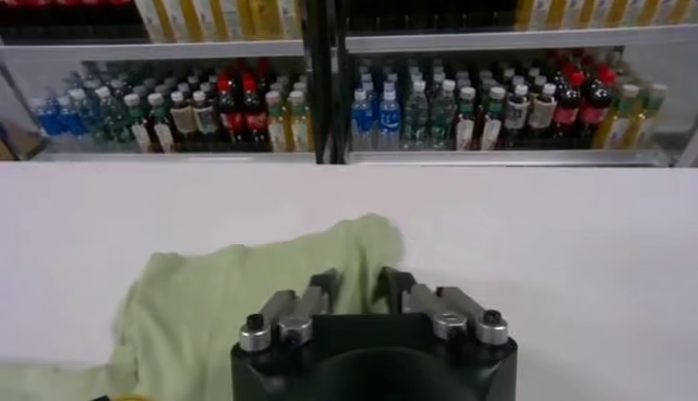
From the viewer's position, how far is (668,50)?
3.051 ft

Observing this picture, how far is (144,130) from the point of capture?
2.628 ft

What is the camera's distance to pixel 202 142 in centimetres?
82.0

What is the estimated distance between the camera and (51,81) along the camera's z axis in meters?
1.064

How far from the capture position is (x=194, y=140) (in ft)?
2.693
